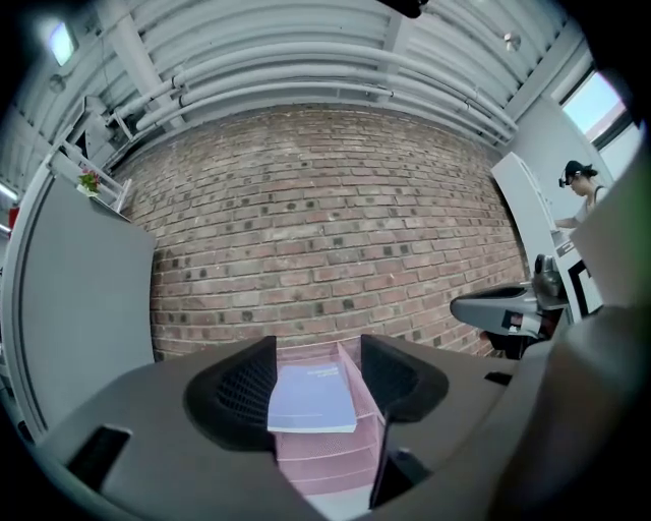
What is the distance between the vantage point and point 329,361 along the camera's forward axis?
467 mm

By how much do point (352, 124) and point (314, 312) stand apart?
1.117 meters

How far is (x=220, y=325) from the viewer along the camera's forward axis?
484 millimetres

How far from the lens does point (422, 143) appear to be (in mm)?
809

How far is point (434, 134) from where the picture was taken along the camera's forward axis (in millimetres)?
874

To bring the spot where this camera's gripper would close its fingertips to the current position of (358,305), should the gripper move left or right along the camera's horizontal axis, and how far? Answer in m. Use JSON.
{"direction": "right", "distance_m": 0.118}

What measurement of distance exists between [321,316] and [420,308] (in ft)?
1.308

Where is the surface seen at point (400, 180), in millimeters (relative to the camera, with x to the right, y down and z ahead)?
(394, -414, 692)

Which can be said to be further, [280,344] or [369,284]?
[369,284]

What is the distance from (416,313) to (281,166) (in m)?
0.891

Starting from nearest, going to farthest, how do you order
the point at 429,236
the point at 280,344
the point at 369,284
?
the point at 280,344
the point at 369,284
the point at 429,236

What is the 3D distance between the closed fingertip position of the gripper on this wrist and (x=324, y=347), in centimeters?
45.1

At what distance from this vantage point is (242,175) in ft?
2.095

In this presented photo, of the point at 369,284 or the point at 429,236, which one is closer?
the point at 369,284

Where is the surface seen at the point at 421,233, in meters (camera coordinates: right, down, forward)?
(0.446, -0.124, 0.627)

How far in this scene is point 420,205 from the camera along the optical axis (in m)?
0.665

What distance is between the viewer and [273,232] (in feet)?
1.900

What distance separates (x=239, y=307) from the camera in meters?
0.505

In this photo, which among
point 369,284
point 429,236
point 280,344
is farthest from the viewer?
point 429,236

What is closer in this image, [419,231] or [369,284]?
[369,284]

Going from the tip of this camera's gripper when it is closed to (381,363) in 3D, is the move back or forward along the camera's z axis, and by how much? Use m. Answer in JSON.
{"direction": "back", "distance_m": 0.040}

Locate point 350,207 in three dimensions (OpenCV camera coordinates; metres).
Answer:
(0.114, -0.229, 0.629)

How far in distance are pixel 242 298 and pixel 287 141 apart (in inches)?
32.35

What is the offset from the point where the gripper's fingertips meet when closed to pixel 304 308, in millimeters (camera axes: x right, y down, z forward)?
(-75, 115, 412)

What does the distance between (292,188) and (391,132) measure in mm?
816

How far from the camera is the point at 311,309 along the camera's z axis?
522mm

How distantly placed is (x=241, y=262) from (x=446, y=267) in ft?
2.874
